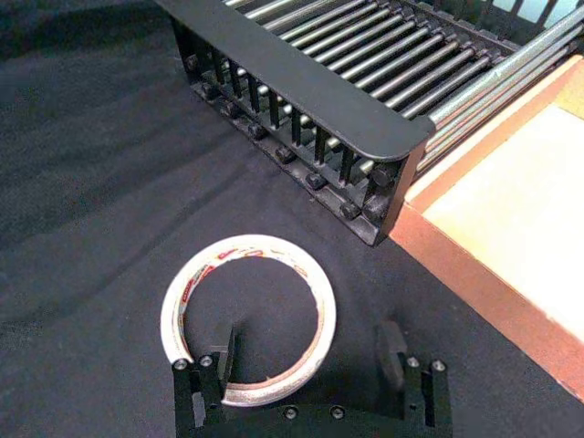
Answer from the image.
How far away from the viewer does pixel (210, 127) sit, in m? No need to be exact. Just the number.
0.28

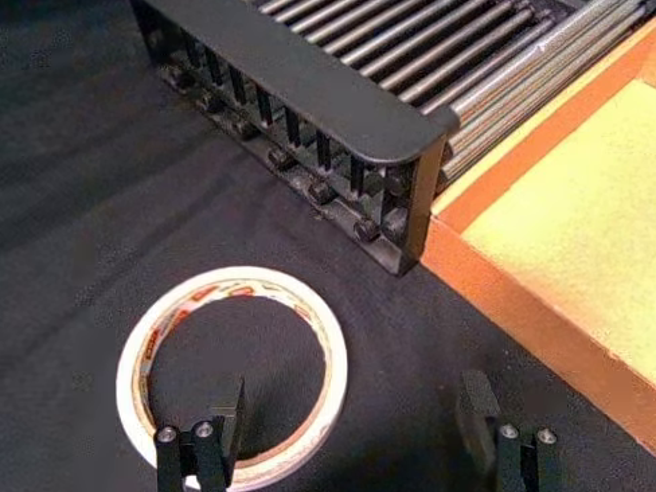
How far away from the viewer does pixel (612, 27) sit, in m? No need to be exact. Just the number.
0.27

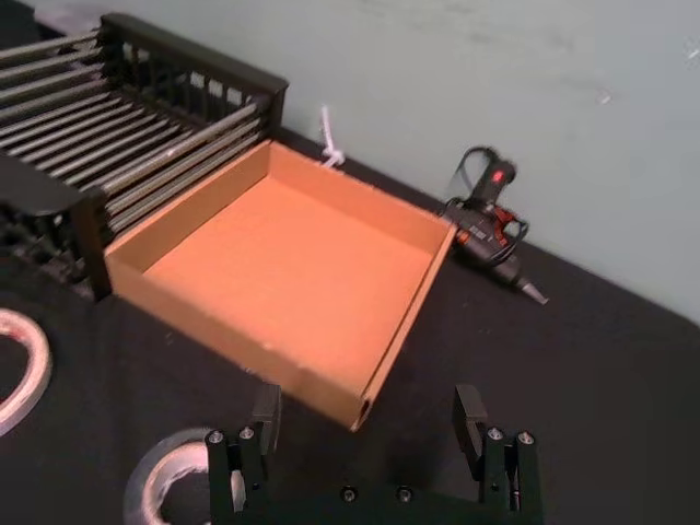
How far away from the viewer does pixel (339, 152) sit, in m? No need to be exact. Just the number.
0.49

